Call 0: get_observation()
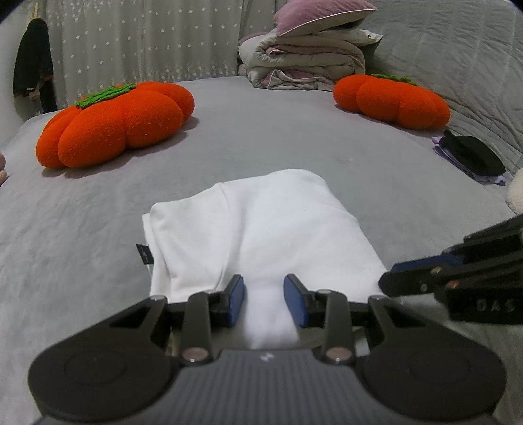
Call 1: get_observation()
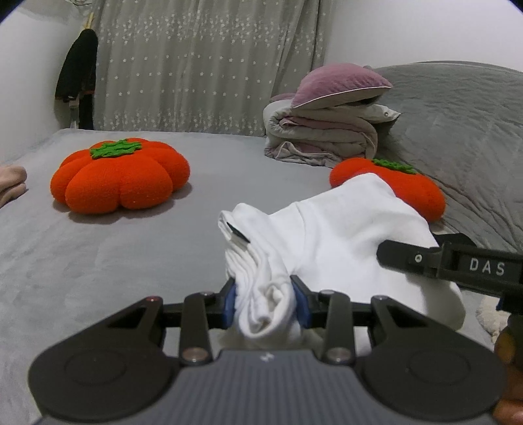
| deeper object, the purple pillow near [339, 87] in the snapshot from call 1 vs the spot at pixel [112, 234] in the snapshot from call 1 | The purple pillow near [339, 87] in the snapshot from call 1 |
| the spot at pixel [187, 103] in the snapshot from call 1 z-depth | 207.6 cm |
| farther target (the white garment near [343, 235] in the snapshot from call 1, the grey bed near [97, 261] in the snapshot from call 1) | The grey bed |
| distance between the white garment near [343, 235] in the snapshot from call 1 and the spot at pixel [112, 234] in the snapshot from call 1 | 40.4 cm |
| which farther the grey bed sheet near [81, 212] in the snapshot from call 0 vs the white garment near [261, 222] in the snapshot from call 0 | The grey bed sheet |
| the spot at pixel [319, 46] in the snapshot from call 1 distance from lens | 201.9 cm |
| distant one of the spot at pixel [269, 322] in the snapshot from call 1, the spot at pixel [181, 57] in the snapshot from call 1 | The spot at pixel [181, 57] in the snapshot from call 1 |
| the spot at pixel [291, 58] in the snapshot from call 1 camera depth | 208.9 cm |
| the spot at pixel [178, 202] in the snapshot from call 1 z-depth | 54.3 cm |
